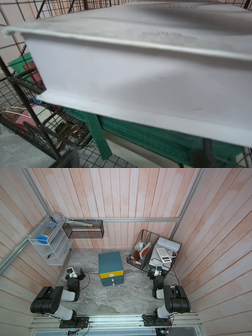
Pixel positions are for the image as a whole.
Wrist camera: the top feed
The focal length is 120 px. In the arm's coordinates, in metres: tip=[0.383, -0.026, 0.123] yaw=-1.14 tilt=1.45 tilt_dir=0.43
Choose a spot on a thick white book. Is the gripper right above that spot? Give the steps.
Thick white book: pixel (158, 81)
Going straight down, the gripper lands at: (137, 156)
Offset right in the picture ≈ 0.012 m
Offset up in the picture ≈ 0.008 m
Picture right, in the arm's axes = (cos(yaw), sin(yaw)) = (cos(-1.14), sin(-1.14)) = (0.418, -0.909)
Picture up, in the arm's axes = (-sin(yaw), cos(yaw)) = (0.909, 0.418)
Move = offset right · picture right + offset up · picture up = 0.012 · (0.418, -0.909) + 0.008 · (0.909, 0.418) = (0.012, -0.008) m
Goal = tip + move = (0.383, -0.026) + (0.012, -0.008) = (0.395, -0.034) m
Length of the move = √(0.012² + (-0.008)²) = 0.014 m
Lined up (within 0.02 m)? 0.014 < 0.02, so yes
